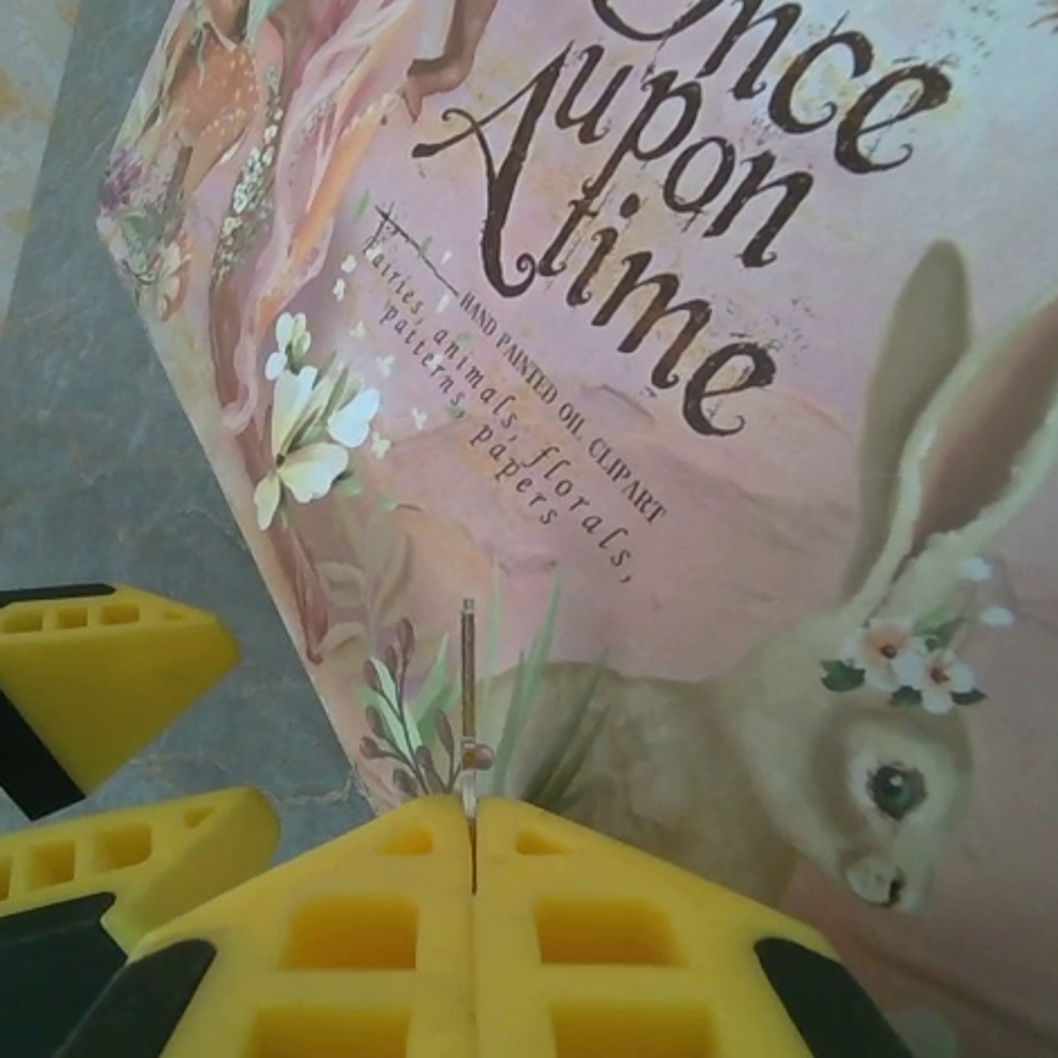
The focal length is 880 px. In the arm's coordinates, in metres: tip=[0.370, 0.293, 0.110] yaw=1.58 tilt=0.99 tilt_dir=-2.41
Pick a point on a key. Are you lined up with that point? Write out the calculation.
Key: pixel (468, 699)
Spot straight below the gripper: (536, 834)
Offset right in the picture ≈ -0.011 m
Offset up in the picture ≈ 0.015 m
Picture right, in the arm's axes = (cos(yaw), sin(yaw)) = (cos(1.58), sin(1.58)) = (-0.009, 1.000)
Picture up, in the arm's axes = (-sin(yaw), cos(yaw)) = (-1.000, -0.009)
Move = offset right * picture right + offset up * picture up = -0.011 * (-0.009, 1.000) + 0.015 * (-1.000, -0.009) = (-0.015, -0.011) m
Goal = tip + move = (0.370, 0.293) + (-0.015, -0.011) = (0.355, 0.282) m
Length of the move = sqrt((-0.015)^2 + (-0.011)^2) = 0.019 m
Lined up (within 0.02 m)? 0.019 < 0.02, so yes
